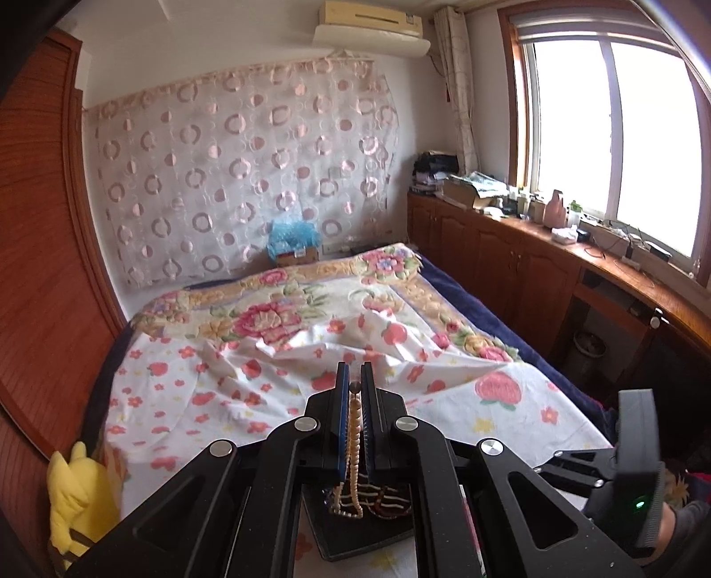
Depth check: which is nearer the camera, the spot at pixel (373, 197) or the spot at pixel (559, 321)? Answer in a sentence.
Of the spot at pixel (373, 197) and the spot at pixel (559, 321), the lower depth value goes to the spot at pixel (559, 321).

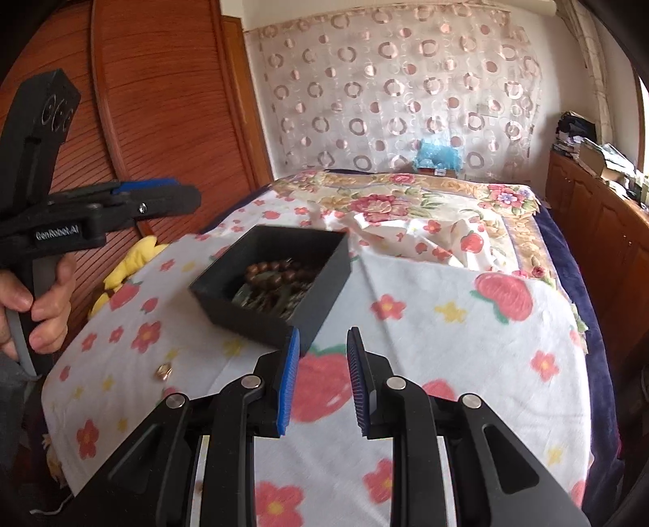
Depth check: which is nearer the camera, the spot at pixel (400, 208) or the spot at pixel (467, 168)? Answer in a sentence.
Of the spot at pixel (400, 208) and the spot at pixel (467, 168), the lower depth value goes to the spot at pixel (400, 208).

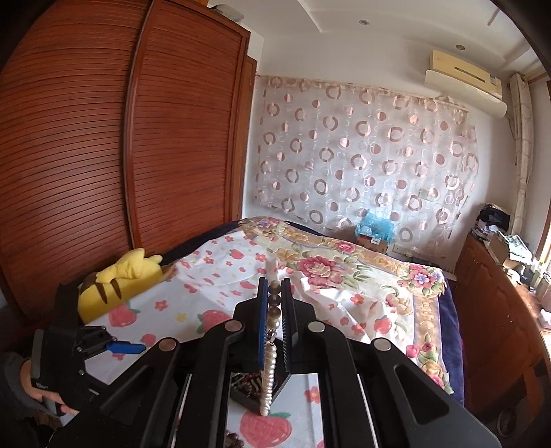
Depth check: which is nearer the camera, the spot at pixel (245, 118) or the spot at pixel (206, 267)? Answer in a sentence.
Of the spot at pixel (245, 118) and the spot at pixel (206, 267), the lower depth value goes to the spot at pixel (206, 267).

